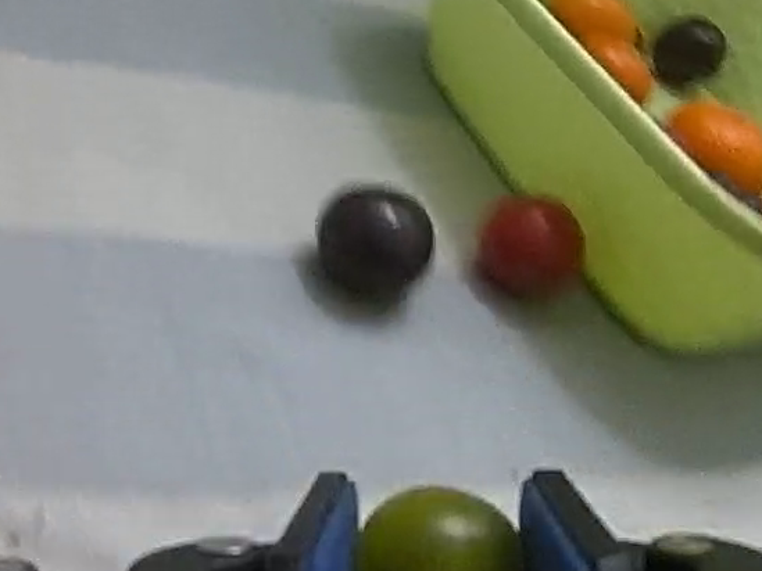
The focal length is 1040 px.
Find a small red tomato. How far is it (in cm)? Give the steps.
Location: (533, 240)
Edge pixels: (479, 241), (581, 254)
Span in the image = sqrt((581 - 479)^2 + (254 - 241)^2) = 103 px
Physical span ≈ 2.5 cm
Distance from the camera = focal length * physical span / span in the image = 1040 * 2.5 / 103 = 25.2 cm
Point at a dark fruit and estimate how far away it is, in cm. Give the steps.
Location: (371, 240)
Edge pixels: (315, 245), (433, 245)
Span in the image = 433 - 315 = 118 px
Physical span ≈ 2.6 cm
Distance from the camera = focal length * physical span / span in the image = 1040 * 2.6 / 118 = 22.9 cm
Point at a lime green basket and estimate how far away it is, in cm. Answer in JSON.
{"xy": [694, 272], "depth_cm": 23.8}
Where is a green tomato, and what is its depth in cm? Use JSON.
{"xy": [440, 553], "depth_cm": 13.9}
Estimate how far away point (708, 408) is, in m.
0.257
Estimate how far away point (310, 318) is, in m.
0.220
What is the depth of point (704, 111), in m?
0.307
